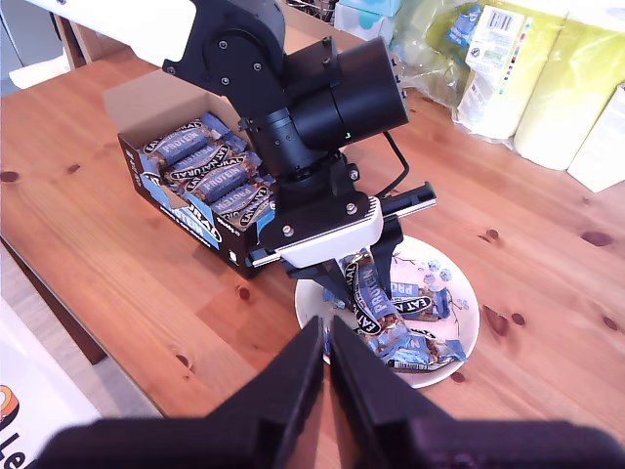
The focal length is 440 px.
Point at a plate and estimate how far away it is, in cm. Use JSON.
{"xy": [431, 269], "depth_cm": 52.0}
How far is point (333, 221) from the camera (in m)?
0.286
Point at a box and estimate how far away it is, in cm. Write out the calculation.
Location: (367, 24)
Edge pixels: (335, 17), (393, 31)
Span in pixels = √((393 - 335)² + (31 - 17)²) = 60 px
Real span ≈ 11.2 cm
Depth = focal length · real span / span in pixels = 440 · 11.2 / 60 = 82.1 cm
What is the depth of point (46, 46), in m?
2.008
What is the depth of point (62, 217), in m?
0.573
